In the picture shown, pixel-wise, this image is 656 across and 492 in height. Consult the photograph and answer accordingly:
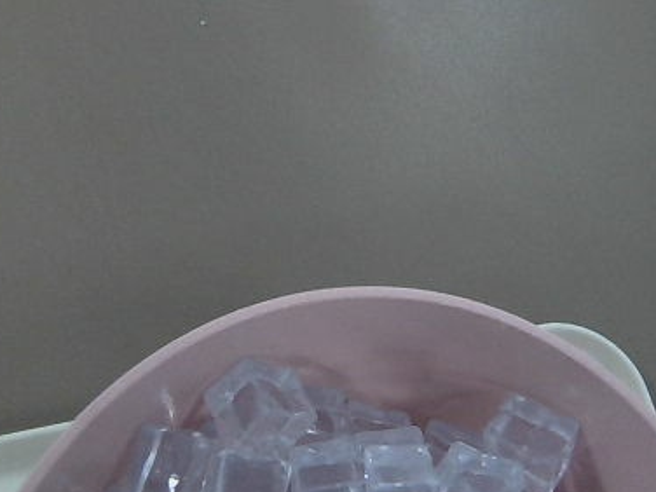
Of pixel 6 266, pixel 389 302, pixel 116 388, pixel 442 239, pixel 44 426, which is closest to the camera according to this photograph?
pixel 116 388

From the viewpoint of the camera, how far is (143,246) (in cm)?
33.4

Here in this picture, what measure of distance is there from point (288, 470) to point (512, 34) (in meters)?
0.257

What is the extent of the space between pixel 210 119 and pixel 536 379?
187 mm

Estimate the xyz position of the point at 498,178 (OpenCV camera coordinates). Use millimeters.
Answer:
(77, -30, 363)

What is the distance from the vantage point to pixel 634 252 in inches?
14.01

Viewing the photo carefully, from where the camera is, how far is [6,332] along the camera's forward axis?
1.035 ft

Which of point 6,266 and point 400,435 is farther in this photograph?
point 6,266

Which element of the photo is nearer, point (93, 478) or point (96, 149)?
point (93, 478)

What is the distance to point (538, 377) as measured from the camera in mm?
249

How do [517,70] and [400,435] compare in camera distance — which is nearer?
[400,435]

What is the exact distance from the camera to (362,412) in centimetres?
25.4

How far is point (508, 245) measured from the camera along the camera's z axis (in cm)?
35.0

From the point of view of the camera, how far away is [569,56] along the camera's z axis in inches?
15.52

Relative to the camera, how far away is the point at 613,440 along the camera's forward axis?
24.4cm

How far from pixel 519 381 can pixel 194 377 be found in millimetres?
102

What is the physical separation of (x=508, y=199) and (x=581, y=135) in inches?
2.12

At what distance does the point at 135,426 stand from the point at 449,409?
0.104m

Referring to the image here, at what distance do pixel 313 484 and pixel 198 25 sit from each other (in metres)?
0.229

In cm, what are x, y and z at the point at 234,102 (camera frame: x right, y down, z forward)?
(-4.1, -6.4, 36.5)

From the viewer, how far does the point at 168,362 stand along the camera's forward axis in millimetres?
210

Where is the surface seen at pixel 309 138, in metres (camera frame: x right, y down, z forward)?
(-0.008, -0.048, 0.361)

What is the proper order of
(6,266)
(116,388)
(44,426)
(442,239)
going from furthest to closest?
(442,239) > (6,266) > (44,426) > (116,388)
